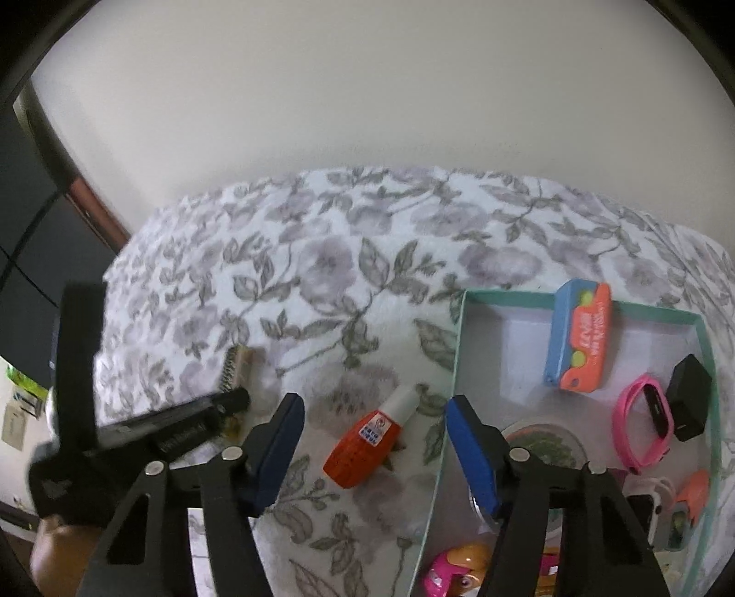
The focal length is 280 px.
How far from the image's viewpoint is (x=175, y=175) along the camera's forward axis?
51.6cm

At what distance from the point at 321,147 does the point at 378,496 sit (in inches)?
17.36

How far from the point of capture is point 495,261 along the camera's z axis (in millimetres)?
214

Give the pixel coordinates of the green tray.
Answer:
[460,349]

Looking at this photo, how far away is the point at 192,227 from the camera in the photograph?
1.356ft

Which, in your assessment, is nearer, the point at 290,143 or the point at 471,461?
the point at 471,461

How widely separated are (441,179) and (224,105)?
403 millimetres

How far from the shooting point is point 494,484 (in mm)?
66

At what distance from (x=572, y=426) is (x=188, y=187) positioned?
82.1 cm

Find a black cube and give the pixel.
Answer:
(687, 397)

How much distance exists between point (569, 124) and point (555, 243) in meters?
0.165

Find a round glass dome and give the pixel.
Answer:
(547, 441)

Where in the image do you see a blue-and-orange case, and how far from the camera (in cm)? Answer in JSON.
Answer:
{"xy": [581, 340], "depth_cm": 13.4}

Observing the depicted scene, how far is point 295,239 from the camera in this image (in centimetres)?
29.9

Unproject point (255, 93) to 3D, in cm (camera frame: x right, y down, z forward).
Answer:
(-18.6, -36.3, 30.6)

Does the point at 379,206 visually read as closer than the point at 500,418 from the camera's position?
No

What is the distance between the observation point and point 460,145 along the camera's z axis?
0.959 ft

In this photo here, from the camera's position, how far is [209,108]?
1.120ft

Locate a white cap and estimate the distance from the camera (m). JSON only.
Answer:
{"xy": [399, 404], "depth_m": 0.169}

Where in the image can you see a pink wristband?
(643,423)

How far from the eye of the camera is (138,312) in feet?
1.077

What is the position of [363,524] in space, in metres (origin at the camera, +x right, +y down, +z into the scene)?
(-0.006, 0.125, 0.143)

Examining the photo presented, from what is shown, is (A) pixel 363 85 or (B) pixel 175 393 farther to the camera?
(A) pixel 363 85
